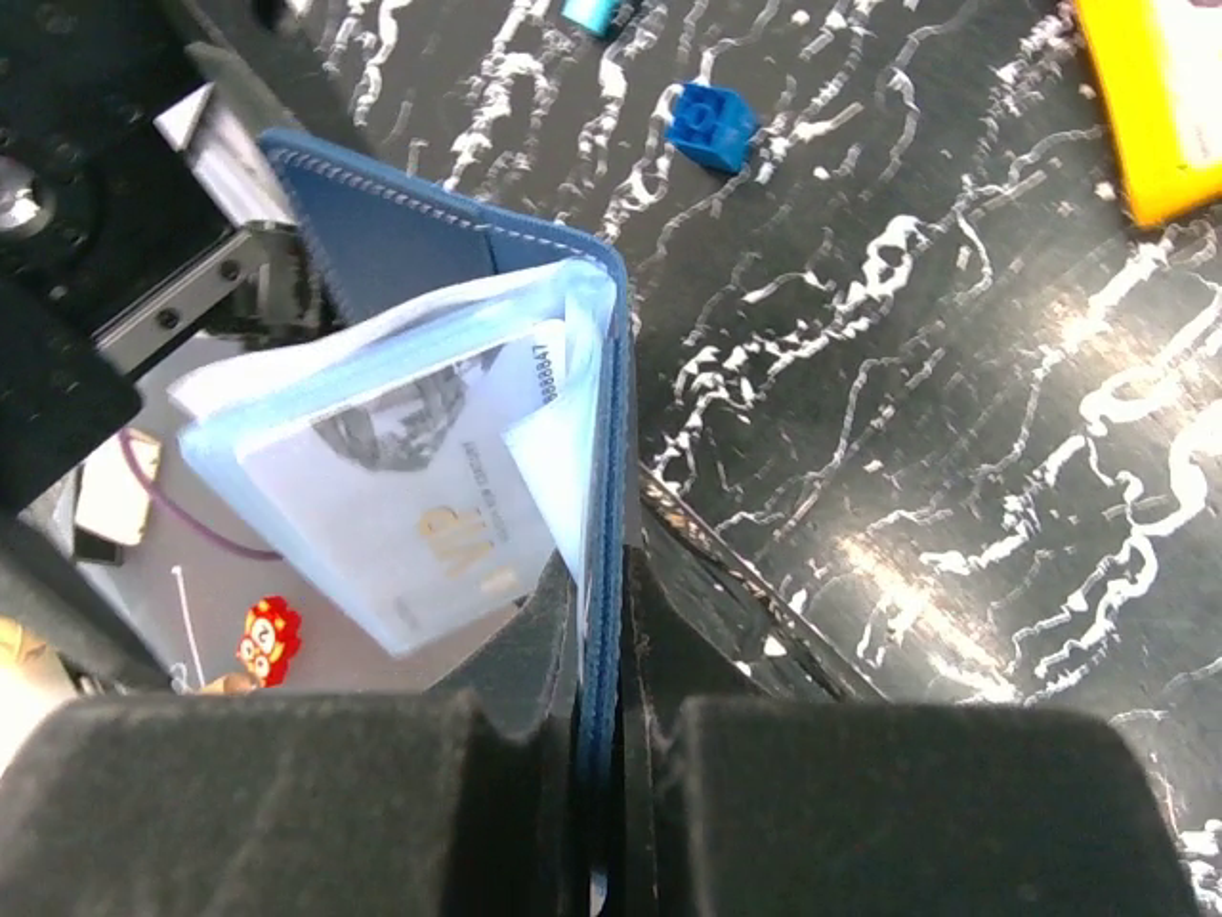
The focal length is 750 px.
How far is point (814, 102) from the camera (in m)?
0.414
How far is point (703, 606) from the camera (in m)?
0.455
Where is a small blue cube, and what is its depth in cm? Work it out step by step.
Position in the image: (715, 123)
Edges: (672, 112), (748, 138)
Apparent span = sqrt((748 - 672)**2 + (138 - 112)**2) = 80 px
True span ~ 4.5 cm
Depth = focal length * true span / apparent span = 750 * 4.5 / 80 = 42.2 cm
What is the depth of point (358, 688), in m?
0.608
